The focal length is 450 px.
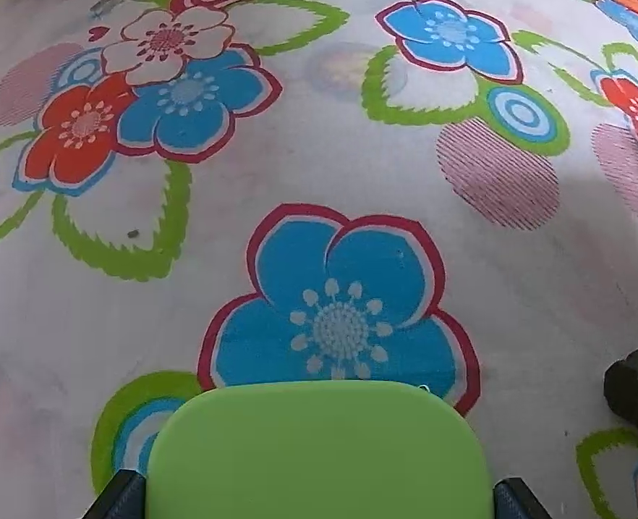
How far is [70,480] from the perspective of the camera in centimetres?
11.0

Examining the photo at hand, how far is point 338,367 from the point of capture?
5.11 inches

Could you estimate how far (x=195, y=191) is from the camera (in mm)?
159

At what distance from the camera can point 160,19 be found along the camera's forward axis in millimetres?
217

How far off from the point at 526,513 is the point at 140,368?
11.7cm

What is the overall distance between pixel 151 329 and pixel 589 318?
15.3cm

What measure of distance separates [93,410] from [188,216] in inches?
2.89

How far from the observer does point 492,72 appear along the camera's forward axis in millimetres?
201

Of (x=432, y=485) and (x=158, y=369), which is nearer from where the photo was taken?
(x=432, y=485)

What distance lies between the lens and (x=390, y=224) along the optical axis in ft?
0.51

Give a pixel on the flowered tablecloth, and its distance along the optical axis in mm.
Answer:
[348, 137], 173 mm

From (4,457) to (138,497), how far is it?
0.06 m

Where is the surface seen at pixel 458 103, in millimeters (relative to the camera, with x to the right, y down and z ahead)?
(62, -73, 187)

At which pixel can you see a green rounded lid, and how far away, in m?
[319,517], 0.093 m

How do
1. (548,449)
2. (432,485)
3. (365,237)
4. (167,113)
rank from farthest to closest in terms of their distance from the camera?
(167,113), (365,237), (548,449), (432,485)

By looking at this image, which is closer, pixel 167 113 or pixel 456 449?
pixel 456 449

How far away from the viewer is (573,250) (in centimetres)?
15.4

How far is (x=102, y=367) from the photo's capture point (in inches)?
5.02

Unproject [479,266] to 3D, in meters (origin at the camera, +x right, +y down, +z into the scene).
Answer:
(0.056, 0.001, 0.148)
